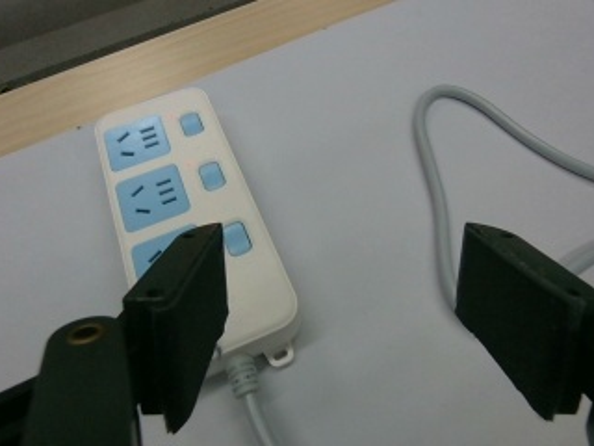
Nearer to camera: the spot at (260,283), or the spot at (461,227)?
the spot at (260,283)
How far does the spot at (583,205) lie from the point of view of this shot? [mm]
around 229 mm
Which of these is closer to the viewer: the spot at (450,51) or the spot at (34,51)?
the spot at (450,51)
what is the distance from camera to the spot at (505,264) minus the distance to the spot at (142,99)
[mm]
around -245 mm
